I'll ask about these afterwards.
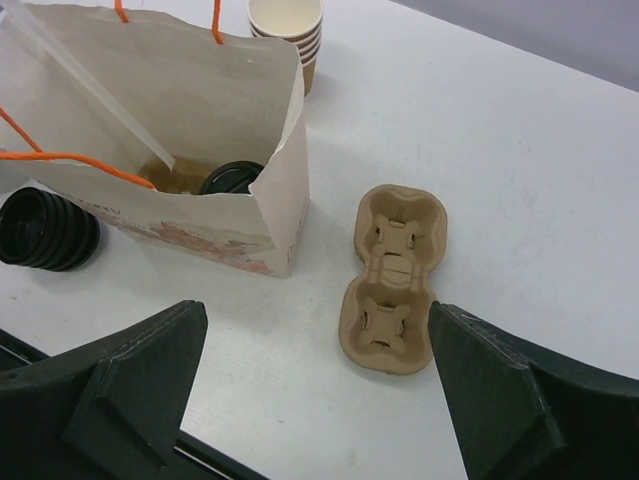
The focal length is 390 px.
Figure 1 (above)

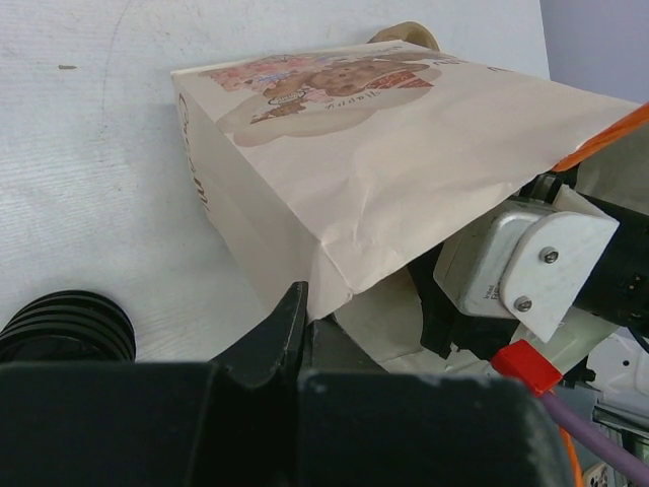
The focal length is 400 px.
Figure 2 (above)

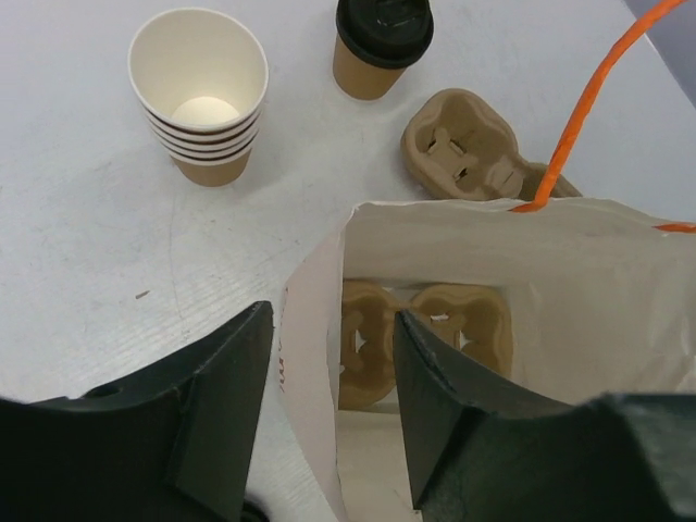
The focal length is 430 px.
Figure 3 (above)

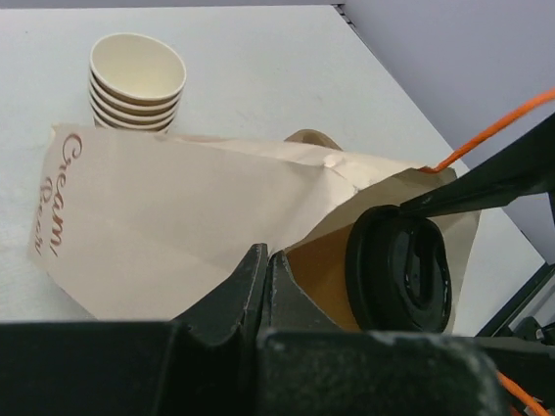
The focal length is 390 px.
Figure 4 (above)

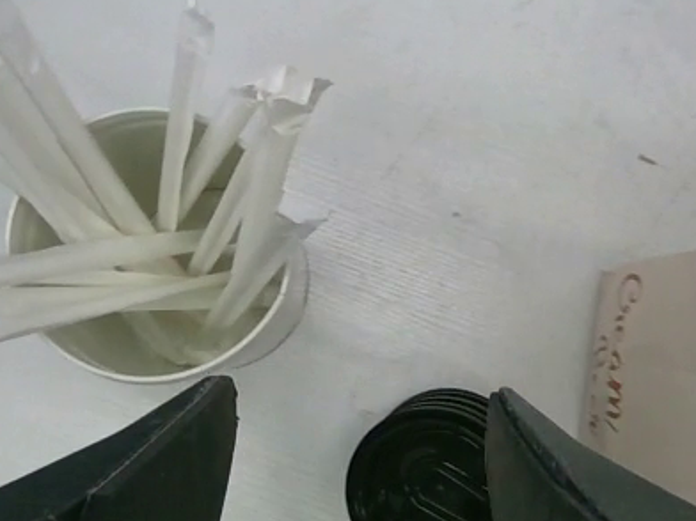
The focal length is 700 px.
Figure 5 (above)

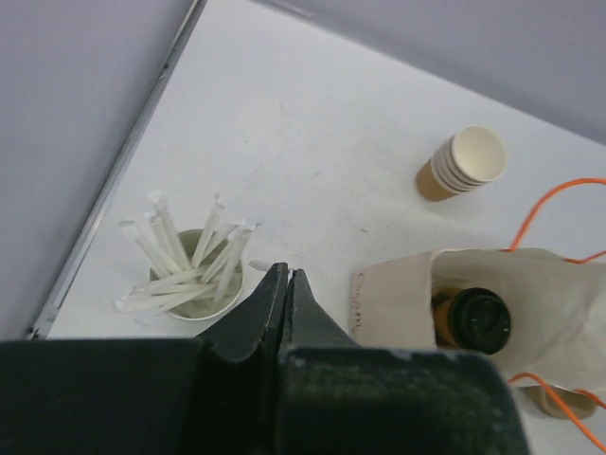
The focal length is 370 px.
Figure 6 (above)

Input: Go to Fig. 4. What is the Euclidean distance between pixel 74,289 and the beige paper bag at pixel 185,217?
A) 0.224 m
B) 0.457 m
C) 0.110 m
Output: C
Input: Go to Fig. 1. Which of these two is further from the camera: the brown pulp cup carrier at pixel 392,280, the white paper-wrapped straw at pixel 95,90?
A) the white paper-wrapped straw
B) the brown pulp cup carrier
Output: B
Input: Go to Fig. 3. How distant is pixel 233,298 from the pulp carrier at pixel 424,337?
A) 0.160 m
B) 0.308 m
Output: B
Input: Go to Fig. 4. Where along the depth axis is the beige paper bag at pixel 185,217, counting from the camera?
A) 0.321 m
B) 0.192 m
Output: B
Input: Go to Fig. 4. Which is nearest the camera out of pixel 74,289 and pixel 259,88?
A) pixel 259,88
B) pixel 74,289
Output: B
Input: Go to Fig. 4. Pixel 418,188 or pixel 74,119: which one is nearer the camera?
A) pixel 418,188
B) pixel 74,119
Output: A
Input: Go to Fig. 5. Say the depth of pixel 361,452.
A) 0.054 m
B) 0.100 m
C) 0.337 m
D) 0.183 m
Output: C
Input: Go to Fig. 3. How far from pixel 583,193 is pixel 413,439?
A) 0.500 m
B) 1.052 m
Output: A
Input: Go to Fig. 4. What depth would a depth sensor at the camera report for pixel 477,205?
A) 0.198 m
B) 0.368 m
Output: A
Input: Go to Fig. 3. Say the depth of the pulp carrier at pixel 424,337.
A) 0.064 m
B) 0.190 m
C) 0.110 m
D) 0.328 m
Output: C
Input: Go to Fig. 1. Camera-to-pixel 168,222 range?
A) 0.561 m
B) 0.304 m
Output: B
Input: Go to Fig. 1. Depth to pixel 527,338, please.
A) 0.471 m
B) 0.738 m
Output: A
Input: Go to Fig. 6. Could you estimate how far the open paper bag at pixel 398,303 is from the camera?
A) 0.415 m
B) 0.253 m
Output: A
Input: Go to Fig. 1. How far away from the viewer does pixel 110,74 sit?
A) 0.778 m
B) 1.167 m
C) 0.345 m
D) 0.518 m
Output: C
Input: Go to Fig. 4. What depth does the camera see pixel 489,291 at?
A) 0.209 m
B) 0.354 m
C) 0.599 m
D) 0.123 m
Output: C
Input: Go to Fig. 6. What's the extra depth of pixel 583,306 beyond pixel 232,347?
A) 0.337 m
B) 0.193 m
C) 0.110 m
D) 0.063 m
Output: A
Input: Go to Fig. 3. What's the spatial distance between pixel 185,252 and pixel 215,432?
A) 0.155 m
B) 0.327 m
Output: B
